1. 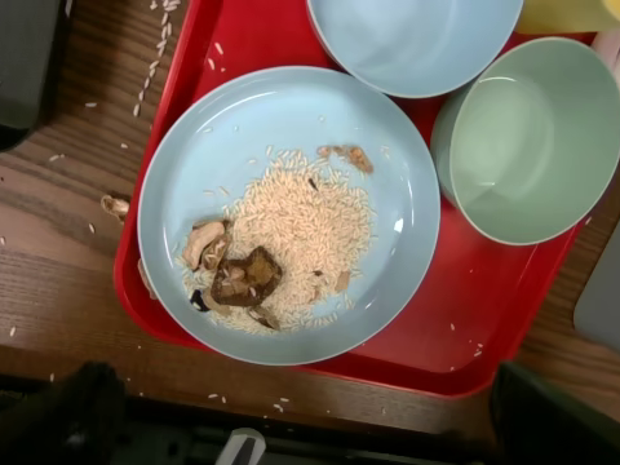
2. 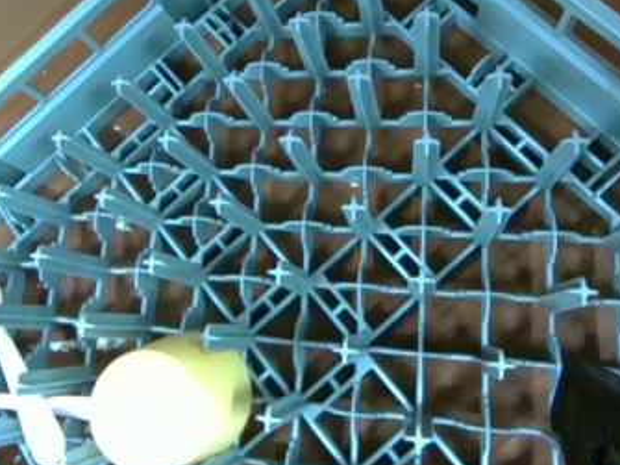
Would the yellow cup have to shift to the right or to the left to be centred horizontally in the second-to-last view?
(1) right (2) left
(2) left
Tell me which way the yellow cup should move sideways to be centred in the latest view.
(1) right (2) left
(1) right
